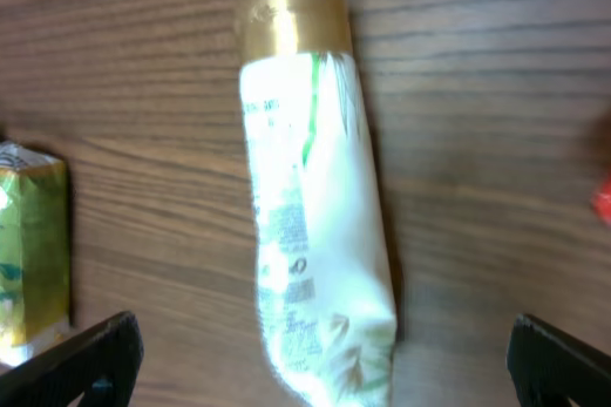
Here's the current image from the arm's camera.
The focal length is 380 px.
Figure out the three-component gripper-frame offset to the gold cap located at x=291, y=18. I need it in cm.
left: 1 cm, then up: 7 cm, then forward: 8 cm
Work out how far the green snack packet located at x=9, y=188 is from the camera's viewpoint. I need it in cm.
21 cm
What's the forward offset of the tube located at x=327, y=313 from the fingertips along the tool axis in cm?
5 cm
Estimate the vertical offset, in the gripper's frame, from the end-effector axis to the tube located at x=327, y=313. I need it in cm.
down: 4 cm
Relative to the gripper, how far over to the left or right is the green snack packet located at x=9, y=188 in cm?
left: 17 cm
